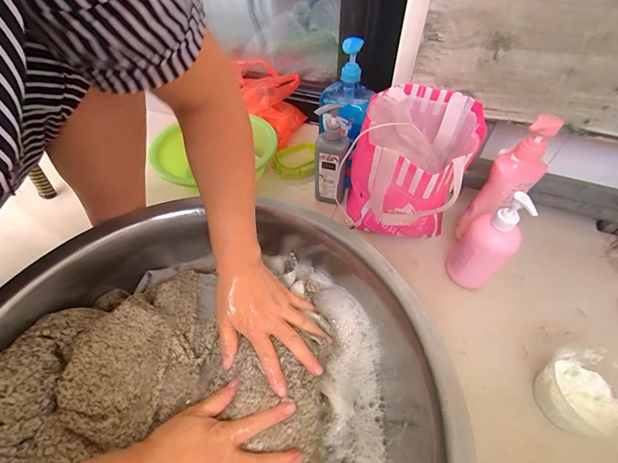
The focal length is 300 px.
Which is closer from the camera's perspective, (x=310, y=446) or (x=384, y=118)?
(x=310, y=446)

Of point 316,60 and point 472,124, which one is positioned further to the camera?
point 316,60

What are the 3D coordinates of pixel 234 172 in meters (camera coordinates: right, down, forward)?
(-0.084, -0.067, 0.337)

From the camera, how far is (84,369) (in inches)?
13.57

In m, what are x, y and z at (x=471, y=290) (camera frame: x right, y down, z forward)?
(0.293, 0.107, 0.538)

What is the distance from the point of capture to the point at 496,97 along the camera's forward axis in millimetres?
480

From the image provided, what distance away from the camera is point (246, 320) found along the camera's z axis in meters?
0.380

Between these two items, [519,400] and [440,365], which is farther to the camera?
[519,400]

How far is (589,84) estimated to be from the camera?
43.6 cm

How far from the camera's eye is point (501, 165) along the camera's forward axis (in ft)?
1.511

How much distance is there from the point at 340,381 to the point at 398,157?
1.008ft

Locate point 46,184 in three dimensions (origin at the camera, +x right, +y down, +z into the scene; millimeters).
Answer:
(-594, -105, 674)

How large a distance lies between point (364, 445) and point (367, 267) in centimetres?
20.9

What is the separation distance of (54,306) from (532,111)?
77.5cm

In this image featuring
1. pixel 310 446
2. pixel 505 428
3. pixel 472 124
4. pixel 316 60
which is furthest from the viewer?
pixel 316 60

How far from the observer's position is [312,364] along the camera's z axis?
0.376 meters

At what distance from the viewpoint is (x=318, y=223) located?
17.41 inches

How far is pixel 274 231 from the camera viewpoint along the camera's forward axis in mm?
543

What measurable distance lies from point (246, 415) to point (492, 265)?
39.3 cm

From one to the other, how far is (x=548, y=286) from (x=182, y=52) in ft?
2.163

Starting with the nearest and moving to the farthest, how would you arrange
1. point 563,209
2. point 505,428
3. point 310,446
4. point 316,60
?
point 310,446 → point 505,428 → point 563,209 → point 316,60

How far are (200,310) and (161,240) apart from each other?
0.652 ft

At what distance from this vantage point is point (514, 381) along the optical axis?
42.9cm
